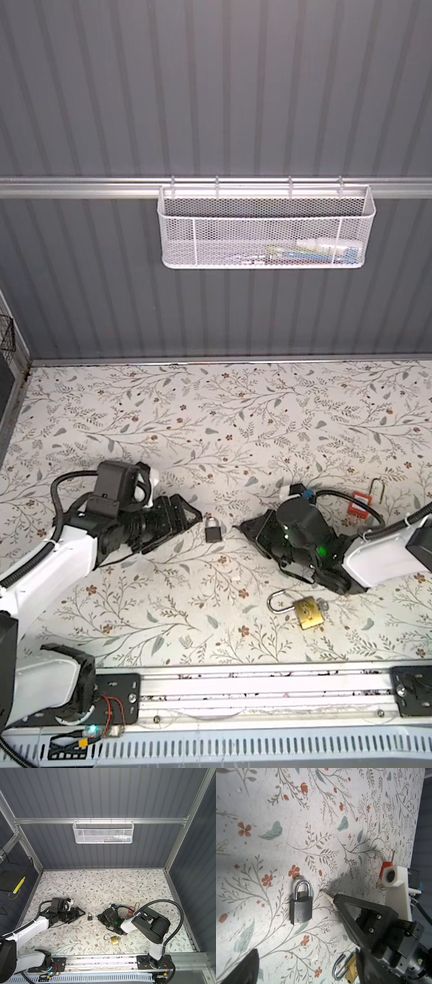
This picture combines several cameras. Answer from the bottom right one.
1. How much reach is still needed along the approach axis to get level with the silver key at (327, 896)? Answer in cm.
Roughly 11.6 cm
2. For alignment with the silver key at (327, 896), is a rightward move of the end effector required?
Yep
